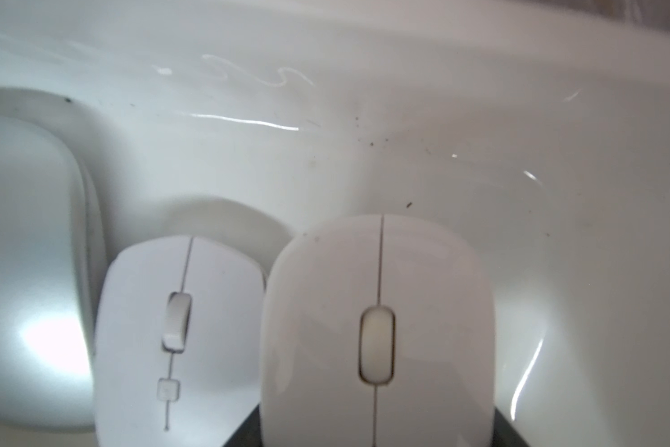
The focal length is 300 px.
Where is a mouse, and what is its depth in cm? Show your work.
Position in the image: (378, 334)
Edges: (260, 362), (494, 365)
Span in pixels = √((494 - 260)² + (365 - 362)²) = 234 px
Real span ≈ 5.4 cm
Distance = focal length · real span / span in pixels = 300 · 5.4 / 234 = 6.9 cm
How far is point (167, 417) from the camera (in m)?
0.096
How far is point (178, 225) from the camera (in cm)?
10.5
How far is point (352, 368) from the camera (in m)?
0.068
